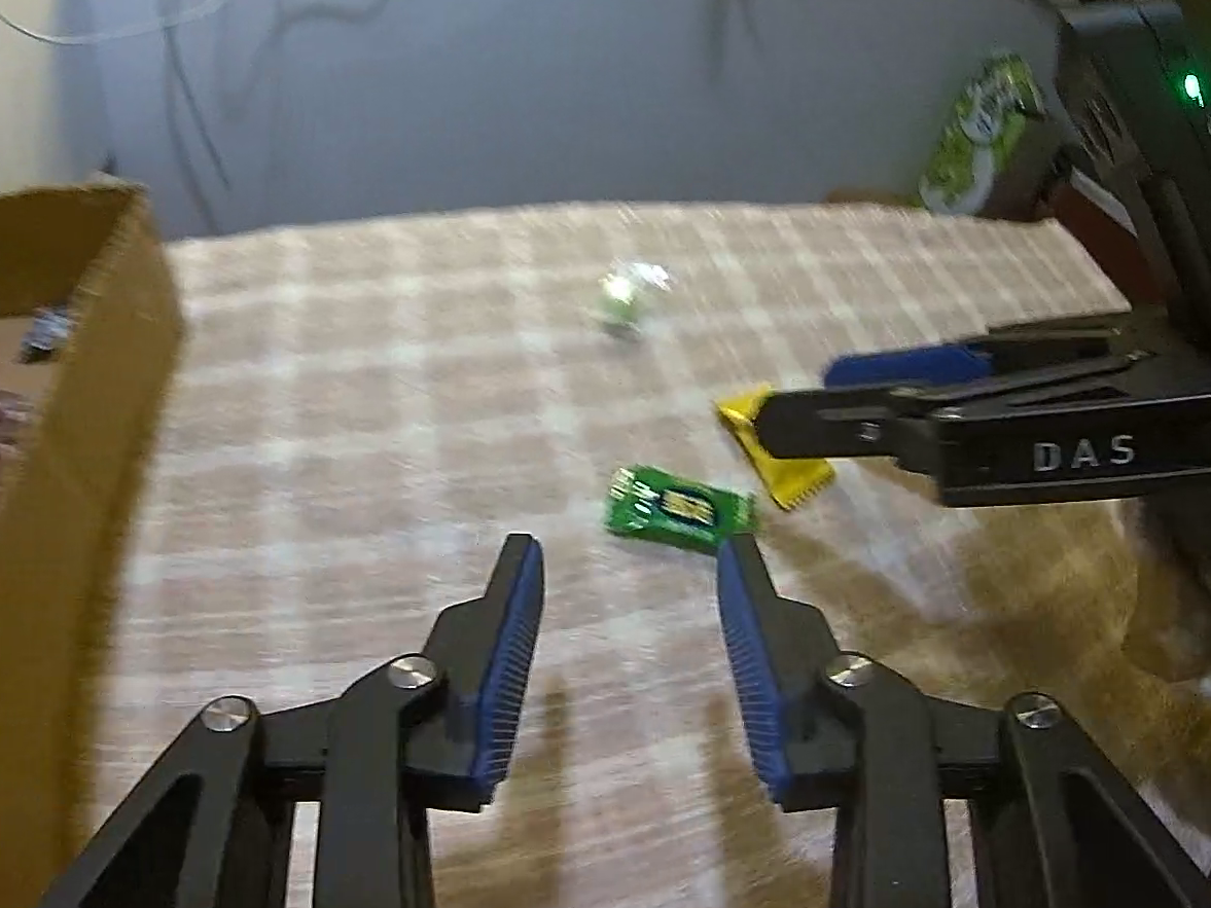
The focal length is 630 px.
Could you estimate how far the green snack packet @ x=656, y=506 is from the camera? 19.4 cm
